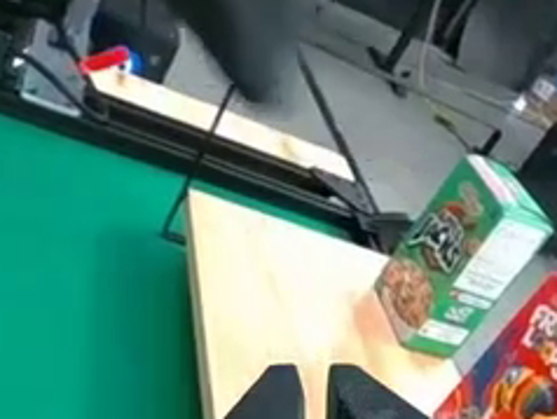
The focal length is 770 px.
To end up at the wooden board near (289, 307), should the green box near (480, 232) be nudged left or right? left
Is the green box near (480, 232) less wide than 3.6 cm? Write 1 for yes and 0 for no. 0
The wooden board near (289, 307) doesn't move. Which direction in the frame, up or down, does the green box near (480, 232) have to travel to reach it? down
